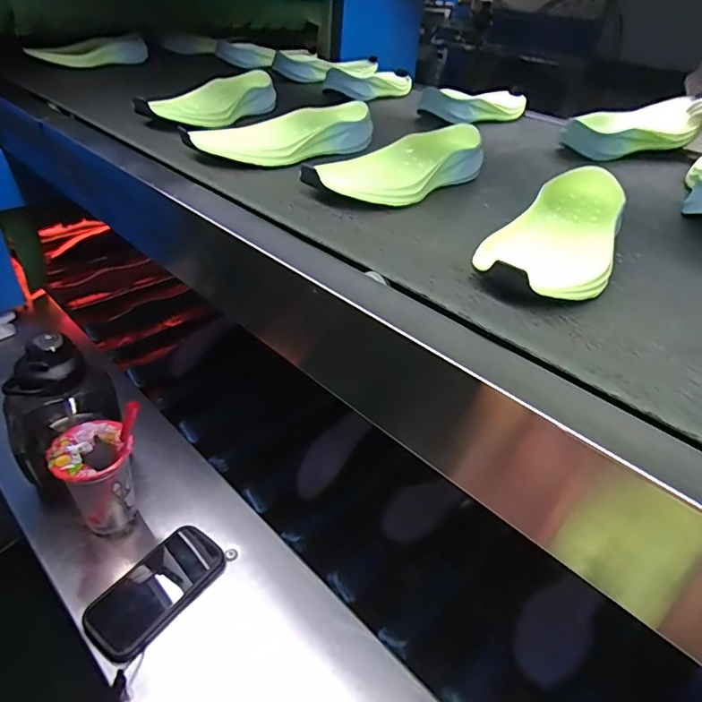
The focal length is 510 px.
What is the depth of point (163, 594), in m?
0.591
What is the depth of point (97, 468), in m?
0.578
